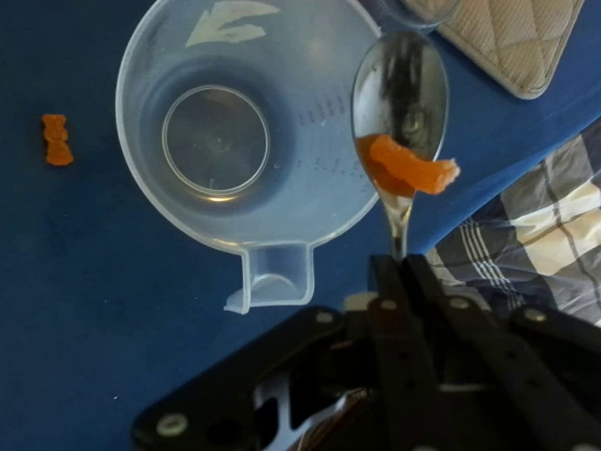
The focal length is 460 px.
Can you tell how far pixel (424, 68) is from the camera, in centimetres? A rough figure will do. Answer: 16 centimetres
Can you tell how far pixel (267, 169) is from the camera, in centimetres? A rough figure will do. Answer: 34 centimetres
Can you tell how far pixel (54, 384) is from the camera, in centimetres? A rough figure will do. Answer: 29 centimetres
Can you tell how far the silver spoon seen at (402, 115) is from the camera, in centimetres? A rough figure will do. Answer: 16 centimetres
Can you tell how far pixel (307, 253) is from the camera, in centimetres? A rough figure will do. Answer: 22 centimetres
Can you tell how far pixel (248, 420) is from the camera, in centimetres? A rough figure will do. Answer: 9 centimetres
